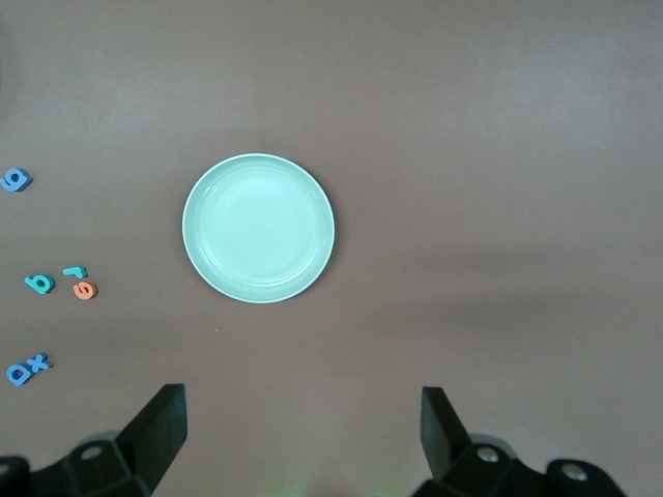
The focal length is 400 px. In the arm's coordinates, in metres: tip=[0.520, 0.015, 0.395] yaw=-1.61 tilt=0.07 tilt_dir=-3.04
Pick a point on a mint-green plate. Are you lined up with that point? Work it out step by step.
Mint-green plate: at (259, 217)
Where the gripper would land: (320, 241)
Error right in the image ≈ -0.080 m
Error up in the image ≈ 0.034 m
Image right, in the arm's axes = (cos(yaw), sin(yaw)) = (cos(-1.61), sin(-1.61)) = (-0.039, -0.999)
Image up, in the arm's axes = (-sin(yaw), cos(yaw)) = (0.999, -0.039)
Move = error right · image right + error up · image up = -0.080 · (-0.039, -0.999) + 0.034 · (0.999, -0.039) = (0.037, 0.079) m
Target = tip + move = (0.520, 0.015) + (0.037, 0.079) = (0.557, 0.094) m
Length of the move = √(0.037² + 0.079²) = 0.087 m
Lined up (within 0.02 m)? 0.087 ≥ 0.02, so no
